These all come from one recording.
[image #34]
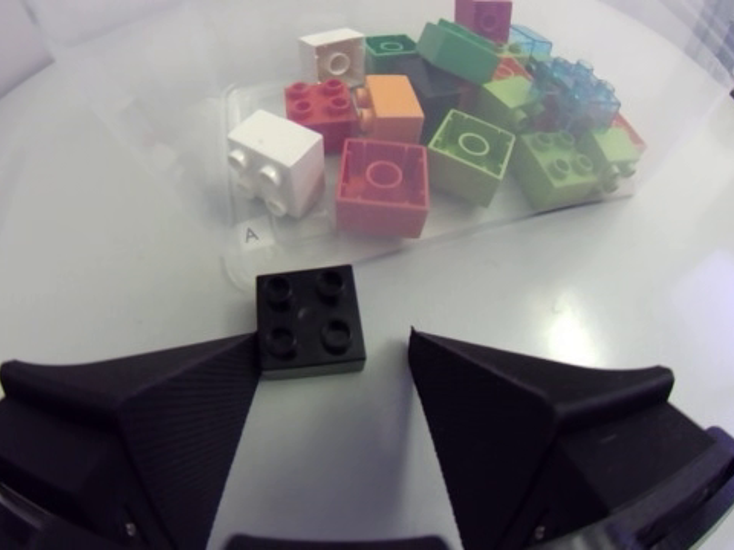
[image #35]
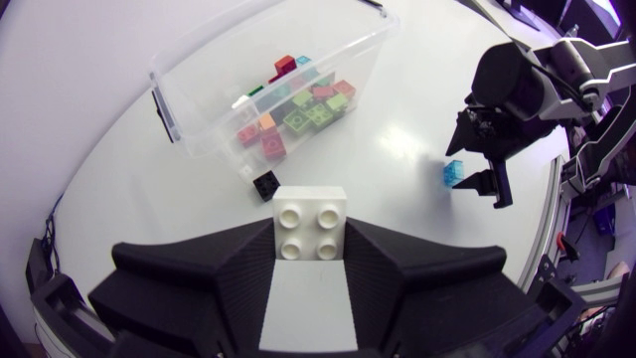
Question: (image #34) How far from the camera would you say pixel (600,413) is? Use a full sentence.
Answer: Along the camera's viewing axis, pixel (600,413) is 4.2 cm out.

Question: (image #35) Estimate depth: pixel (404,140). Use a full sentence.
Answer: The distance between the lens and pixel (404,140) is 34.7 cm.

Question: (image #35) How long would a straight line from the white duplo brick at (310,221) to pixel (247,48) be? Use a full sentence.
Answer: The real-world distance between the white duplo brick at (310,221) and pixel (247,48) is approximately 31.0 cm.

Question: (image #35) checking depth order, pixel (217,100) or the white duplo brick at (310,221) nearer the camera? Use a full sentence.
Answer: Of the two, pixel (217,100) and the white duplo brick at (310,221), the one nearest the camera is the white duplo brick at (310,221).

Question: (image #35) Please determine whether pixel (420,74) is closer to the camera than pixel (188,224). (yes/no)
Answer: no

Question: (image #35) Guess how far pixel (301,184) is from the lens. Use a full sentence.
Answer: The depth of pixel (301,184) is 32.6 cm.

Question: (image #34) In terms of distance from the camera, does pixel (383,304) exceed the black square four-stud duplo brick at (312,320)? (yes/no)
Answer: yes

